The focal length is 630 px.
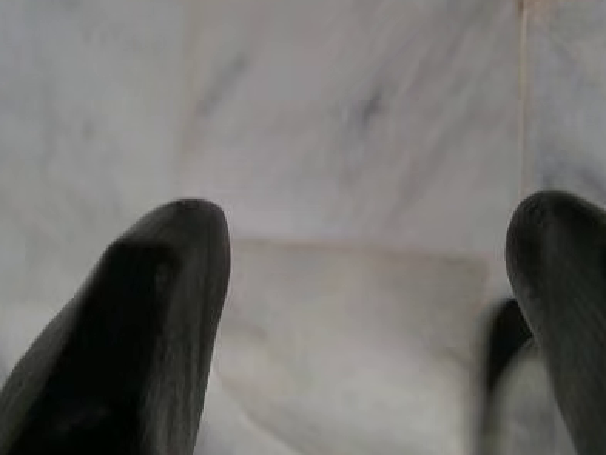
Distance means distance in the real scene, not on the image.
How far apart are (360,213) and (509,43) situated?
24.6 centimetres

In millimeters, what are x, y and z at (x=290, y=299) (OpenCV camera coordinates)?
(-13, 78, 697)

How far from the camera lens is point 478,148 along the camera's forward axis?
0.664 m

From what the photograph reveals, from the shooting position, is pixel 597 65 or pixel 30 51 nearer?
pixel 597 65

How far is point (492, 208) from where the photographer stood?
66.0 cm

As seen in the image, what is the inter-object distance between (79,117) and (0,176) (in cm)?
12.7

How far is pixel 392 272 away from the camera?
0.679 m

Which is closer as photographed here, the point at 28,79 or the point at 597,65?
the point at 597,65

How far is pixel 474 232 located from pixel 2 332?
57.4 cm

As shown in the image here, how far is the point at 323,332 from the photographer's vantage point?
2.265 ft

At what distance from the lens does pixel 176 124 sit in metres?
0.737

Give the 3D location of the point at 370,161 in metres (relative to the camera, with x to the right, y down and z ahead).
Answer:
(0.075, -0.073, 0.685)

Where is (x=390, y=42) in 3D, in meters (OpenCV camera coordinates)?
(0.098, -0.207, 0.685)

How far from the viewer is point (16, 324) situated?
2.570 ft

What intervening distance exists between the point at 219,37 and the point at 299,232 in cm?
25.4

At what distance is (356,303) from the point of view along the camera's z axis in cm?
68.4

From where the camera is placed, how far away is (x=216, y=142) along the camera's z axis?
72.2 cm

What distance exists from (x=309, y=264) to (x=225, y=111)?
0.658 feet

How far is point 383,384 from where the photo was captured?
2.226 ft

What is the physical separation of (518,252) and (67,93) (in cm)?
77.9
